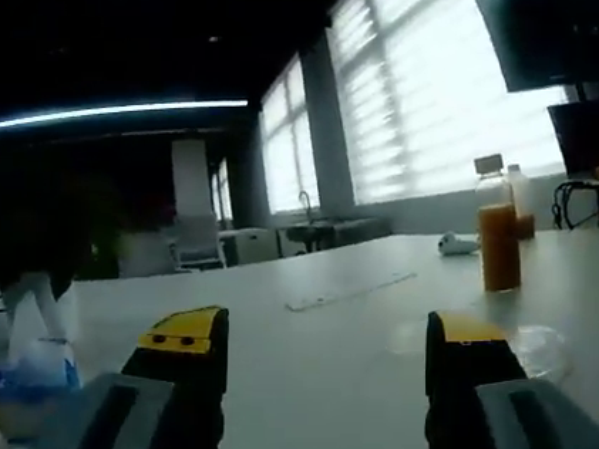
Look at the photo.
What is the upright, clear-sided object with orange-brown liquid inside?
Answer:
A bottle
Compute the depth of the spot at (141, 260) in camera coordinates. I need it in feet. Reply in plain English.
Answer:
The depth is 7.9 feet.
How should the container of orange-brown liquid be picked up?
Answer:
Grip its sides gently and keep it upright
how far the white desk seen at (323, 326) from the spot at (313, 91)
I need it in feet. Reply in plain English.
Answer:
They're about 9.4 feet apart.
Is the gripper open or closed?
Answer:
Open
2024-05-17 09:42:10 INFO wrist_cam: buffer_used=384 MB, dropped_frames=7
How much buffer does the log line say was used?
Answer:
384 MB
